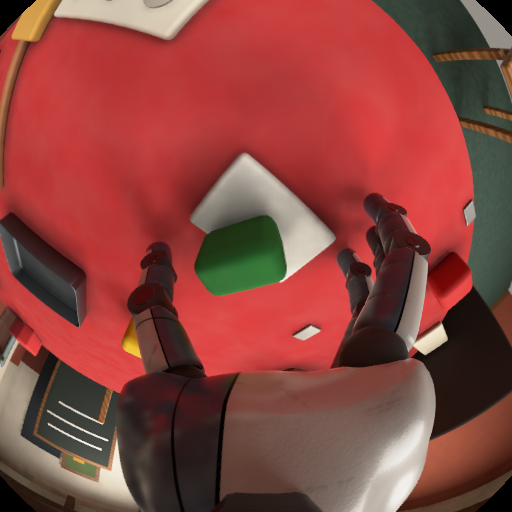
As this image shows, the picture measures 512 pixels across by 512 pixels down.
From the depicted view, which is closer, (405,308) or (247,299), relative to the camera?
(405,308)

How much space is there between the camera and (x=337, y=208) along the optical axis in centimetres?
13.2

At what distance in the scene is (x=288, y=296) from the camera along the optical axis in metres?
0.187

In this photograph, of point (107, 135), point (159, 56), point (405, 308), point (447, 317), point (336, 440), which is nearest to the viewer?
point (336, 440)

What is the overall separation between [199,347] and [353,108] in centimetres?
30.4

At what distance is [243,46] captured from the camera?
0.228ft

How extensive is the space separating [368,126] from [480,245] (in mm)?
2205

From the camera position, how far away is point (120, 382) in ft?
1.607

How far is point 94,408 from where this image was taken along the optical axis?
68.86 inches

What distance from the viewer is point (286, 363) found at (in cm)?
28.6

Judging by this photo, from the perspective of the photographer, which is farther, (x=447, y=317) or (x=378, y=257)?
(x=447, y=317)

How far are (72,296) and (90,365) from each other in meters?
0.455

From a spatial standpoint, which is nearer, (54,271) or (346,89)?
(346,89)

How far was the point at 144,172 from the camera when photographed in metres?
0.115

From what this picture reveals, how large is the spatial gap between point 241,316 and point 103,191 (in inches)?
6.90

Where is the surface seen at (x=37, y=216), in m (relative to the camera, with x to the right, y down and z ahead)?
(-0.240, -0.043, 0.127)

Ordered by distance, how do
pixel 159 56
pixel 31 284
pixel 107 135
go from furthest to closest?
pixel 31 284 → pixel 107 135 → pixel 159 56

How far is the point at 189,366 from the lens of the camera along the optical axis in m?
0.064

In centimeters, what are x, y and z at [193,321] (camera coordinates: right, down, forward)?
(-7.1, 7.4, 21.5)

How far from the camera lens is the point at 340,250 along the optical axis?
5.69 inches

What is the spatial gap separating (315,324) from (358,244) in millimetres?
111

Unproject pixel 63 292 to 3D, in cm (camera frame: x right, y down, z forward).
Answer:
(-28.0, 5.3, 19.8)
